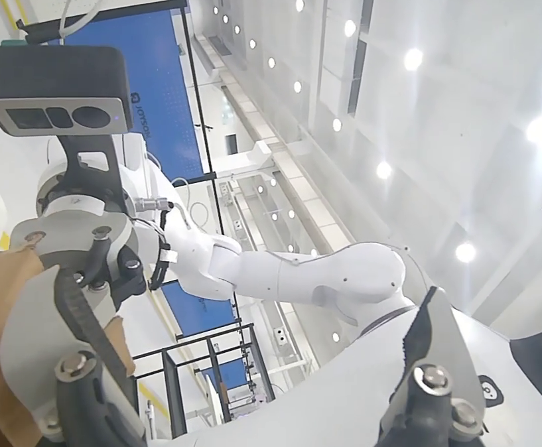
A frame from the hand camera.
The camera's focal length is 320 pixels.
Of the two, the surface at (180,86) and the surface at (198,318), which is closest to the camera?
the surface at (180,86)

Which would the camera see as farther away: the surface at (353,119) or the surface at (427,227)?
the surface at (353,119)

I want to know how far the surface at (308,50) is from the camera. Measure in cm. A rough figure will do.
623 cm

Work out how far the surface at (90,295) is from the camera's viewpoint. Measure in cm. A rough figure will do.
16 cm

Please report the distance between the lens and the surface at (436,138). Measure in cm. A rough figure will do.
463 cm

Measure the surface at (308,50) to the surface at (90,295), straight line. Measure in cm. A rough figure will do.
688 cm

